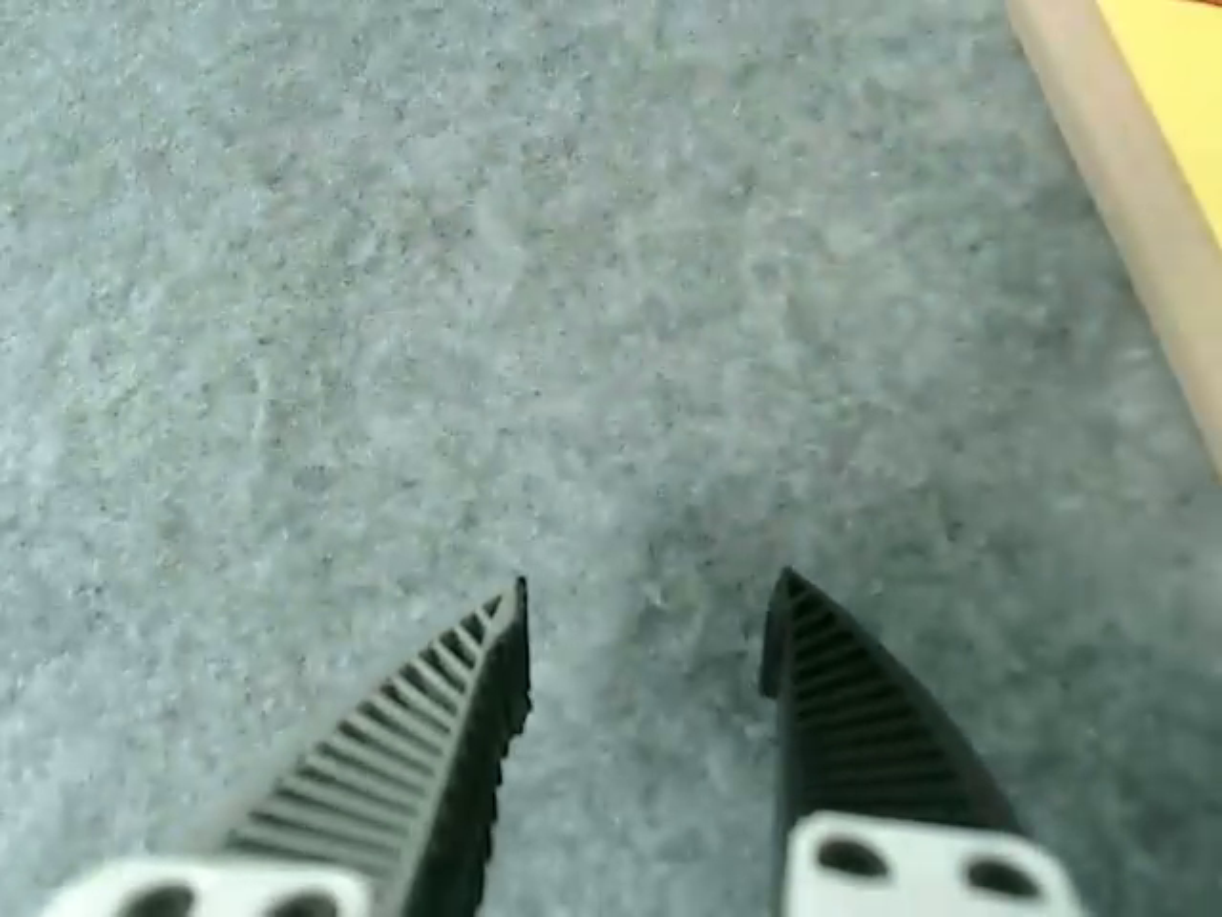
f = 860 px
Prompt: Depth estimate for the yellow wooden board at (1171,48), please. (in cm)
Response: 14

